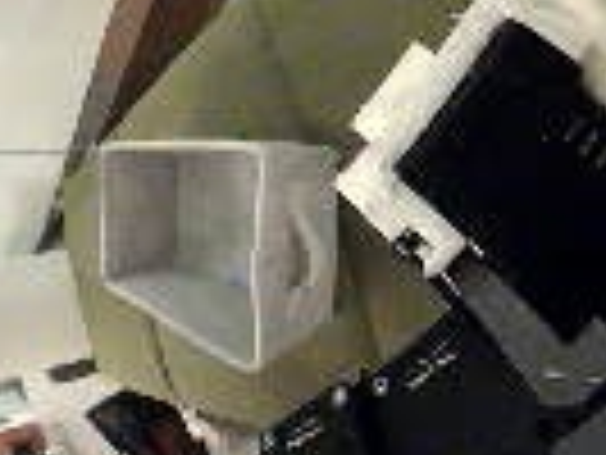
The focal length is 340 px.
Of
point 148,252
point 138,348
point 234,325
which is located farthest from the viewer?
point 138,348

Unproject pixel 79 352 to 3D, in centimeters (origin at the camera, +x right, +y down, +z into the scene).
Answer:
(-97.4, 60.8, 133.8)

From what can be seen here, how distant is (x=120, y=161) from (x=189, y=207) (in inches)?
5.94

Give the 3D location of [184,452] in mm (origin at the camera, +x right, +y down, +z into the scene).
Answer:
(-437, 938, 1240)

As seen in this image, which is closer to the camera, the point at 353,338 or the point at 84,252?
the point at 353,338

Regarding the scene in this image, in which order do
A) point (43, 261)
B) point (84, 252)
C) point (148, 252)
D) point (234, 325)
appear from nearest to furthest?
point (234, 325)
point (148, 252)
point (84, 252)
point (43, 261)

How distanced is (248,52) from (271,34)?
53mm

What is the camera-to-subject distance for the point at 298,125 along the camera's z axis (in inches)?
18.45

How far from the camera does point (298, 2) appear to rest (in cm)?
43.6

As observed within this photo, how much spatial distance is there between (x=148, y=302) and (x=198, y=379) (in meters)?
0.330

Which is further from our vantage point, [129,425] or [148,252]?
[129,425]

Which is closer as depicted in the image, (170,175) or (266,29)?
(266,29)

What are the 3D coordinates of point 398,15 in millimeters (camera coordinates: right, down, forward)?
(123, -245, 362)

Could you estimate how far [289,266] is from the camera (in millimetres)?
375

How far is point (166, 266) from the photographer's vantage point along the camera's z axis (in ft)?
2.043

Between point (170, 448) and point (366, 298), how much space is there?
4.053 ft

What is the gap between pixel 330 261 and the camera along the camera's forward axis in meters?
0.449

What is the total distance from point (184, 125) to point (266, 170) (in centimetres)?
39.1

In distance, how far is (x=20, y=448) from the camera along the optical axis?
3.460 m

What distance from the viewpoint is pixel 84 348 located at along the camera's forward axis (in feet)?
4.419

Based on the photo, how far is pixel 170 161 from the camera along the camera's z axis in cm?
59.5

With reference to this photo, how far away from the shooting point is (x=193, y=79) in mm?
591

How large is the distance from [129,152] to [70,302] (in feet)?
3.766
